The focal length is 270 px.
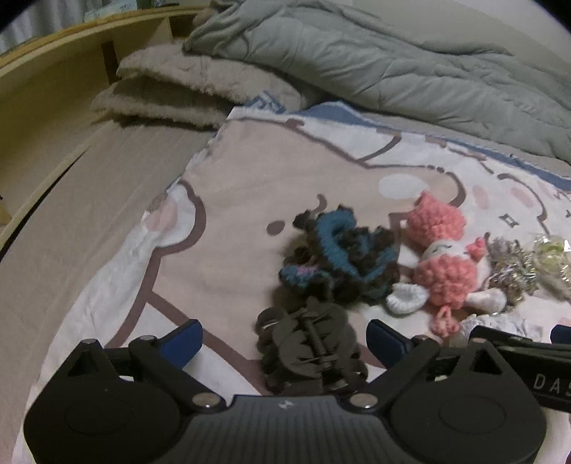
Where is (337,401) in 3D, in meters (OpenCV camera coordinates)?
(0.013, 0.036, 0.061)

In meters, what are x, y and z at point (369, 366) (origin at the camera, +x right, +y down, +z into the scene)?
(0.058, 0.073, 0.166)

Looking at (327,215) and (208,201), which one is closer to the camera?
(327,215)

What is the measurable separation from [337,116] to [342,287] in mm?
319

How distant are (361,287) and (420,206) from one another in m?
0.112

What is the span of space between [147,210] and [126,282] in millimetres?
90

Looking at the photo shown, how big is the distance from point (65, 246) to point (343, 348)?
0.349 meters

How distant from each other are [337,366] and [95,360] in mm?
114

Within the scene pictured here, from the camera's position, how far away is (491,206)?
26.1 centimetres

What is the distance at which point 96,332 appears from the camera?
0.167 meters

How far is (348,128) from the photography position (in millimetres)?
356

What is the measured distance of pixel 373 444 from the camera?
4.4cm

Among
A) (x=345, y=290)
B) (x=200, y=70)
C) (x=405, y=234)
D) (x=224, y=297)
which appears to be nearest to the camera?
(x=345, y=290)

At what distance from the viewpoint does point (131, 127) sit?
0.466 meters

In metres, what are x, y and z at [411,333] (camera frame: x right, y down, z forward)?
(0.095, 0.054, 0.179)

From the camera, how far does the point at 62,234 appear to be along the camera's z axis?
27.5 cm

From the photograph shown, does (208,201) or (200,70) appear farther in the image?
(200,70)

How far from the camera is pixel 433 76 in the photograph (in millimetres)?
426

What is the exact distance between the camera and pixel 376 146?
34.2cm

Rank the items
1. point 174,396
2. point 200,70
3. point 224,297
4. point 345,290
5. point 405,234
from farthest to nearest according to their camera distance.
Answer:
point 200,70
point 405,234
point 224,297
point 345,290
point 174,396

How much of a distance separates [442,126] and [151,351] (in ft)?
2.079

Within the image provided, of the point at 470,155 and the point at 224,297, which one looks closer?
the point at 224,297

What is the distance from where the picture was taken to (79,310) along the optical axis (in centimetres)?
17.3
